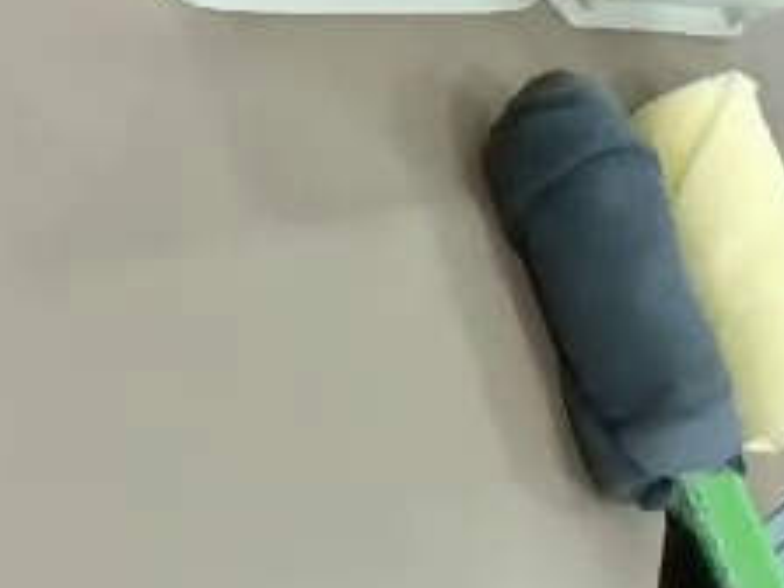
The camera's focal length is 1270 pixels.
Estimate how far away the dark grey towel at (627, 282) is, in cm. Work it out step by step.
Actual size ≈ 7.0 cm
Edges: (543, 312), (682, 263)
Size in pixels = √((682 − 543)² + (312 − 263)²) = 147 px
Distance = focal length × actual size ÷ size in pixels = 1270 × 7.0 ÷ 147 = 60.5 cm
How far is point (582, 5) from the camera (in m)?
0.738
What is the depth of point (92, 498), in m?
0.393
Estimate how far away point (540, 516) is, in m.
0.551
